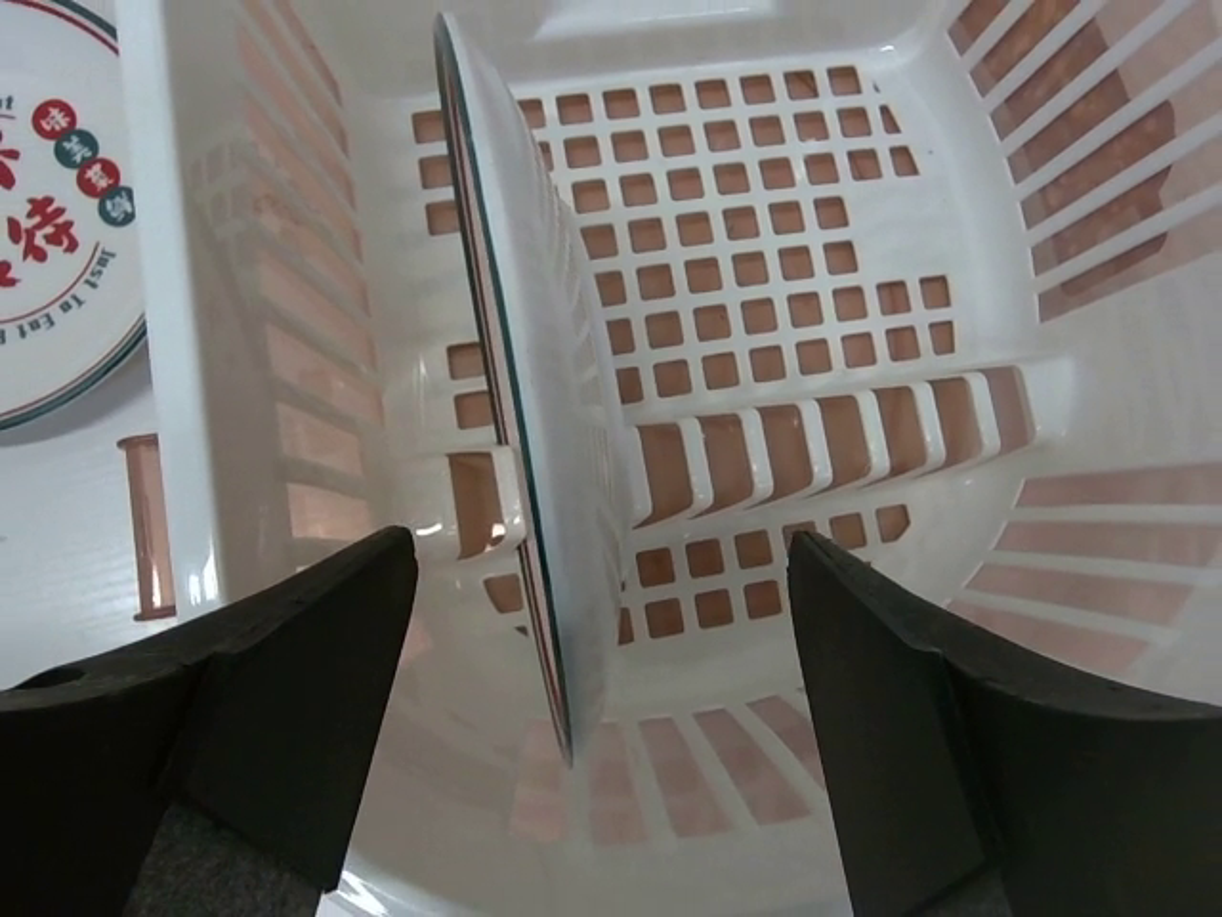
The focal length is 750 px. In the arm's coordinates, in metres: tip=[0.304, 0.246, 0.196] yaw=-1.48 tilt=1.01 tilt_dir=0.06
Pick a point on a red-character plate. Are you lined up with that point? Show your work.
Red-character plate: pixel (69, 253)
Where the gripper would land if it went straight down: (598, 549)
Error right in the image ≈ -0.230 m
Error up in the image ≈ 0.128 m
Image right, in the arm's axes = (cos(yaw), sin(yaw)) = (cos(-1.48), sin(-1.48)) = (0.091, -0.996)
Image up, in the arm's axes = (-sin(yaw), cos(yaw)) = (0.996, 0.091)
Move = error right * image right + error up * image up = -0.230 * (0.091, -0.996) + 0.128 * (0.996, 0.091) = (0.107, 0.241) m
Target = tip + move = (0.304, 0.246) + (0.107, 0.241) = (0.411, 0.487) m
Distance to move = sqrt(0.107^2 + 0.241^2) = 0.264 m
Lined up (within 0.02 m)? 0.264 >= 0.02, so no
